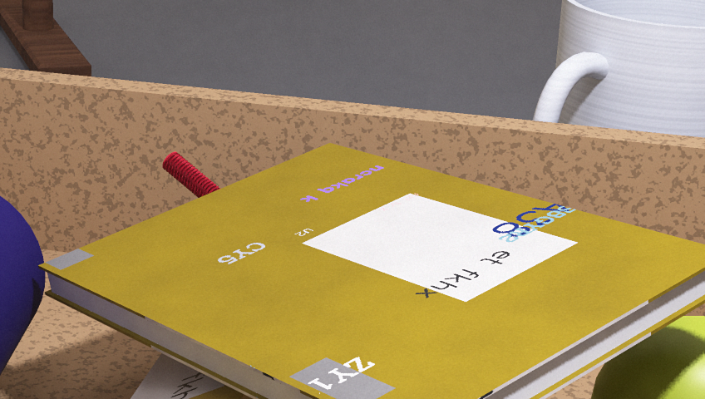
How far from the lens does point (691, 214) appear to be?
585 millimetres

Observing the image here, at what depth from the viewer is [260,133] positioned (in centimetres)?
60.5

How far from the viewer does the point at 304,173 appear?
532 millimetres

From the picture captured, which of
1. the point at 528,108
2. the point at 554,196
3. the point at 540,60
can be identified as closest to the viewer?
the point at 554,196

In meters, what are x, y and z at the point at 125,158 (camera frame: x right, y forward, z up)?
(-0.091, 0.620, 0.016)

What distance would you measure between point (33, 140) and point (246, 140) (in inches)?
3.48

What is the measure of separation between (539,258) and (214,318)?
9.3 cm

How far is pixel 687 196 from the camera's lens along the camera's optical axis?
583mm

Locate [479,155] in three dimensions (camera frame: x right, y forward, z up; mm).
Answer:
(48, 592, 17)

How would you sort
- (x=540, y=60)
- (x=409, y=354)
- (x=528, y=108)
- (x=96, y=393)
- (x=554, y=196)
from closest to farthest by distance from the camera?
(x=409, y=354), (x=96, y=393), (x=554, y=196), (x=528, y=108), (x=540, y=60)

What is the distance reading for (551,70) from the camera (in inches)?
37.23

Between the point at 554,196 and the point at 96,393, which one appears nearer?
the point at 96,393

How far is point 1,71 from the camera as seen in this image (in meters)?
0.627

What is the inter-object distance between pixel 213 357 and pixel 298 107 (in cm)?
19.4

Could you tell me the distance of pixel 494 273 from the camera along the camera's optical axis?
43.4 centimetres

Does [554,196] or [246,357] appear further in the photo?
[554,196]

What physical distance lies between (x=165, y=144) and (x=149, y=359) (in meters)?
0.101

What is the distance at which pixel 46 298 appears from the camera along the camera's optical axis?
596mm

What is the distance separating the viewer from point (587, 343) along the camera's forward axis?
396 mm

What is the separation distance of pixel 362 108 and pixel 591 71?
0.092 m

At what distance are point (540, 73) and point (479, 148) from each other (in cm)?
35.7

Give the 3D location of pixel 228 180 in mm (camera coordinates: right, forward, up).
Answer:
(-49, 615, 7)

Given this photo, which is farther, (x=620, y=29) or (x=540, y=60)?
(x=540, y=60)
